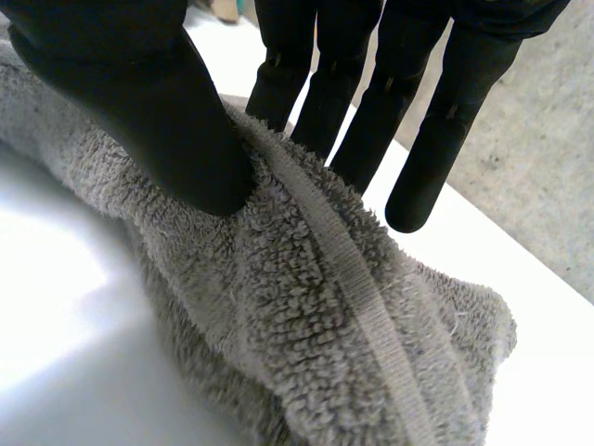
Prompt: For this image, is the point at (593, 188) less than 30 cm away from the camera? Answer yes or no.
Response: No.

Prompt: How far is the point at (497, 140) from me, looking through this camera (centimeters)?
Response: 56.6

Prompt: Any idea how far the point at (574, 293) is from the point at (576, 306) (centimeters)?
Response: 3.8

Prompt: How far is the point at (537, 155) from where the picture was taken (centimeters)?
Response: 54.0

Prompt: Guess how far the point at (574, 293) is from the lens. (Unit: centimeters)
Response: 53.4

